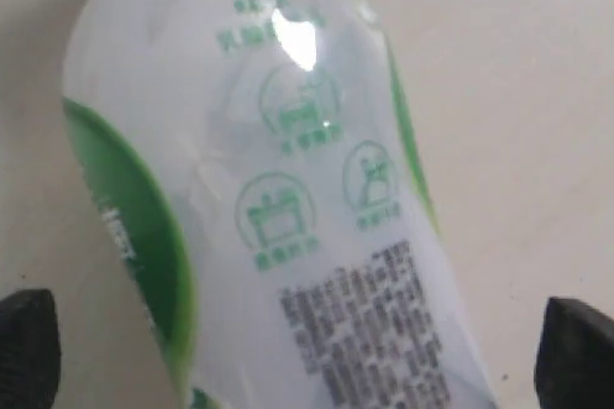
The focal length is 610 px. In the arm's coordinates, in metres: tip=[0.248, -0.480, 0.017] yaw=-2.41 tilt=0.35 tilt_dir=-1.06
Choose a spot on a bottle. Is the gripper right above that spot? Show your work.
Bottle: at (241, 126)
Going straight down, the gripper lands at: (309, 338)
Error right in the image ≈ -0.012 m
Error up in the image ≈ 0.040 m
Image right, in the arm's axes = (cos(yaw), sin(yaw)) = (cos(-2.41), sin(-2.41)) = (-0.744, -0.668)
Image up, in the arm's axes = (-sin(yaw), cos(yaw)) = (0.668, -0.744)
Move = error right × image right + error up × image up = -0.012 × (-0.744, -0.668) + 0.040 × (0.668, -0.744) = (0.036, -0.022) m
Target = tip + move = (0.248, -0.480) + (0.036, -0.022) = (0.284, -0.502) m
Length of the move = √(0.036² + (-0.022)²) = 0.042 m
Lined up (within 0.02 m)? 0.042 ≥ 0.02, so no
